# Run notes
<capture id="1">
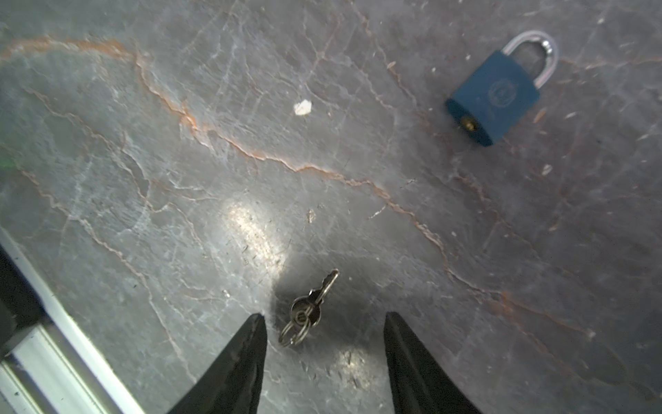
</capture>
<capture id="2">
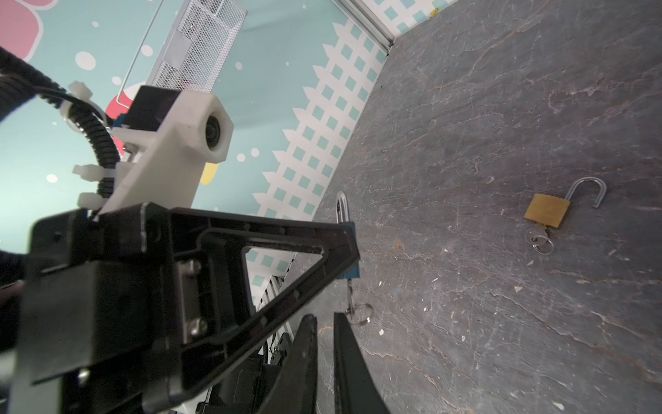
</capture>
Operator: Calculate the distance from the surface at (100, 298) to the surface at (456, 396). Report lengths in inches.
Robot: 11.0in
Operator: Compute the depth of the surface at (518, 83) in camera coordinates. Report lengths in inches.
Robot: 11.1in
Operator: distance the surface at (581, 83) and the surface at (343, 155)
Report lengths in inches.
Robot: 17.1in
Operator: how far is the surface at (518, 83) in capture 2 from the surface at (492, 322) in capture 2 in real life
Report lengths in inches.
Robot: 10.3in
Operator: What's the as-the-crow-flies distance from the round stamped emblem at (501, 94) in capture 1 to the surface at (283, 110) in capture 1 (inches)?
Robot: 3.4in
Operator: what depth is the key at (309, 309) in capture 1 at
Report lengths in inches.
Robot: 4.2in
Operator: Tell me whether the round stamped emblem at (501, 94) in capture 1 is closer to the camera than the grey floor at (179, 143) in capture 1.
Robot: Yes
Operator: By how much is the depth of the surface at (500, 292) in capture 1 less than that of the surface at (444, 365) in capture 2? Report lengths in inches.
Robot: 5.2in
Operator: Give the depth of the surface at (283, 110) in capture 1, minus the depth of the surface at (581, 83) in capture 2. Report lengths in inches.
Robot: -4.8in
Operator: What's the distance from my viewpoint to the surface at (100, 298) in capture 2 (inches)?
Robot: 2.7in
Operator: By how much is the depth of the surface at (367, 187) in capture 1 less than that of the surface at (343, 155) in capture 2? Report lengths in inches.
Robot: 19.9in
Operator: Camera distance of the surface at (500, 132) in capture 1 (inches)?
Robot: 3.6in
